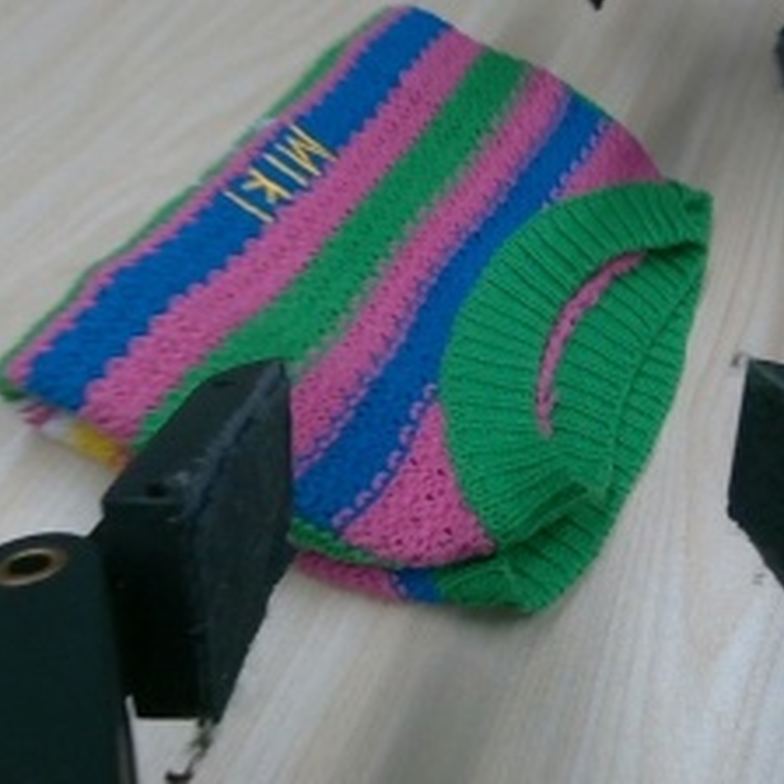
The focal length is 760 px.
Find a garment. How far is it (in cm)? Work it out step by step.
Location: (407, 313)
Opposite edges: (185, 190), (653, 444)
Size in the image = sqrt((653 - 185)^2 + (444 - 190)^2) = 532 px
Physical size: about 13.2 cm
Depth = focal length * physical size / size in the image = 760 * 13.2 / 532 = 18.9 cm
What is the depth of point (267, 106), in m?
0.250
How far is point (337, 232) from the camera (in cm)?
19.6
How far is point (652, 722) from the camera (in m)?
0.154
